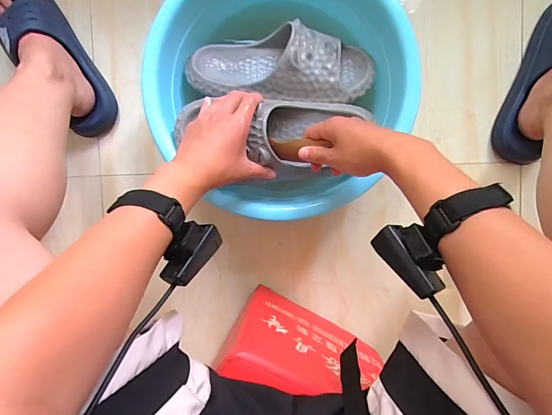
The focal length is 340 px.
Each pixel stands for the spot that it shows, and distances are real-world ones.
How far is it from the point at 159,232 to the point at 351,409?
0.916 feet

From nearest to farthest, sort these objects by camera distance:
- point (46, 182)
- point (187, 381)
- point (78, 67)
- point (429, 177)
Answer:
point (429, 177) → point (187, 381) → point (46, 182) → point (78, 67)

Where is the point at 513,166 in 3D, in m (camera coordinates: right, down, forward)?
(0.448, -0.077, 0.647)

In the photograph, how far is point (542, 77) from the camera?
582 mm

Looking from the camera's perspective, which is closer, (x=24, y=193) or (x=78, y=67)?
(x=24, y=193)

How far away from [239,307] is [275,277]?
0.10m

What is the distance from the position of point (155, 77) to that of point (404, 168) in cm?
37.7

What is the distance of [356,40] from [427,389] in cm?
50.1

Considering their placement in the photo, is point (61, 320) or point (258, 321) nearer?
point (61, 320)

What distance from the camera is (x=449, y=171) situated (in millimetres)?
303

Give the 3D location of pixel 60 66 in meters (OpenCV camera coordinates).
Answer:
(-0.356, -0.233, 0.568)

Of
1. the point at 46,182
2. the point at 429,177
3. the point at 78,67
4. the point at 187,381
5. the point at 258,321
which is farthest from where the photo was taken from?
the point at 78,67

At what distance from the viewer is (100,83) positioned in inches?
25.18

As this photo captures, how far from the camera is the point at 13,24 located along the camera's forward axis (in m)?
0.59

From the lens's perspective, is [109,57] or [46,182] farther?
[109,57]

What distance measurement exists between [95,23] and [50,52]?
0.475 feet

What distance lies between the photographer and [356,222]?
0.67 meters

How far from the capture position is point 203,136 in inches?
16.00

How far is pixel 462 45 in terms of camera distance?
0.64 metres

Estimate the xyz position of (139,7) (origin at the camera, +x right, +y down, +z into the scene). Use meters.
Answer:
(-0.262, -0.383, 0.658)

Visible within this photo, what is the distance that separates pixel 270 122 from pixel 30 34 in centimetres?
42.8

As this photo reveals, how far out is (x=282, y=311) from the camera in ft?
1.92

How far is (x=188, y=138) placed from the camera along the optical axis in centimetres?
41.4
